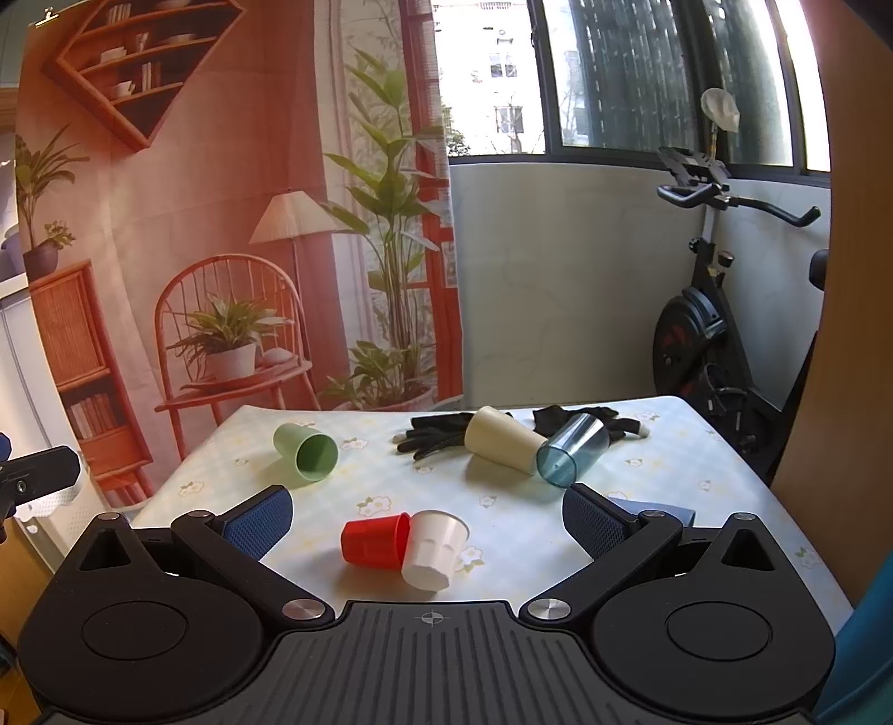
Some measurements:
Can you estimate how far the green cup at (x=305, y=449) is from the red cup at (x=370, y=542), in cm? I'd say 24.1 centimetres.
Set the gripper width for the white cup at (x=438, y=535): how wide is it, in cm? About 5.2 centimetres.
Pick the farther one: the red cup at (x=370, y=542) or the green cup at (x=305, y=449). The green cup is deeper.
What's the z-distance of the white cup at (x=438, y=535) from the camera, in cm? Looks like 39.3 centimetres.
